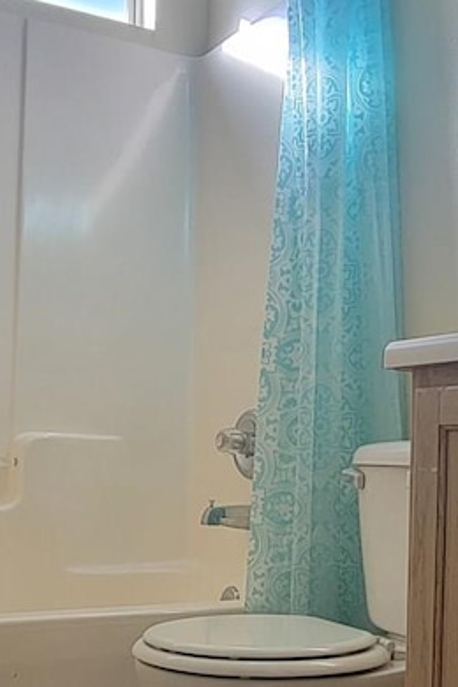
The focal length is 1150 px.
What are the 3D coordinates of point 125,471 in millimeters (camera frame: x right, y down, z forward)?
(-270, 331, 3047)

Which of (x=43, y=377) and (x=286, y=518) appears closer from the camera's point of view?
(x=286, y=518)

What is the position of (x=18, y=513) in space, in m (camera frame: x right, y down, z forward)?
(-0.52, 0.42, 2.88)

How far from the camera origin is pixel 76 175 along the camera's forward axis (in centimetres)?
301

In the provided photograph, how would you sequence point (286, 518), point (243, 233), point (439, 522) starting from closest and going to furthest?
point (439, 522) → point (286, 518) → point (243, 233)

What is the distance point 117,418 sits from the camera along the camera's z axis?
10.00 ft

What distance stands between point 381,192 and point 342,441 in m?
0.51

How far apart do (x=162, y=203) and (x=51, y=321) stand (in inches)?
18.5

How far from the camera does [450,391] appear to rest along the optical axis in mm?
1529

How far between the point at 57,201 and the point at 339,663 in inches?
61.8

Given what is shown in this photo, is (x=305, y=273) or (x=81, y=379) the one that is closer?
(x=305, y=273)

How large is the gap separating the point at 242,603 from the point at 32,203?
1.15 m

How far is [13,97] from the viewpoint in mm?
2918

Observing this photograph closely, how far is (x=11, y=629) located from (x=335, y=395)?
0.76 meters

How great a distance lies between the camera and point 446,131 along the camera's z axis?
2.26 meters

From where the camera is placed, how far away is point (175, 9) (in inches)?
125

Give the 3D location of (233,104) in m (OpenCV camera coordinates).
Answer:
(0.01, -0.64, 3.02)

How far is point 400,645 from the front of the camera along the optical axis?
2.00 meters

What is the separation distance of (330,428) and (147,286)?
1.00 meters

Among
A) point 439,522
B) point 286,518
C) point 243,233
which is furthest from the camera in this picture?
point 243,233

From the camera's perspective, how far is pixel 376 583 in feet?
6.78

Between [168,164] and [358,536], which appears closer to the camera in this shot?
[358,536]

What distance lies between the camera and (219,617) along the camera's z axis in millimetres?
2111
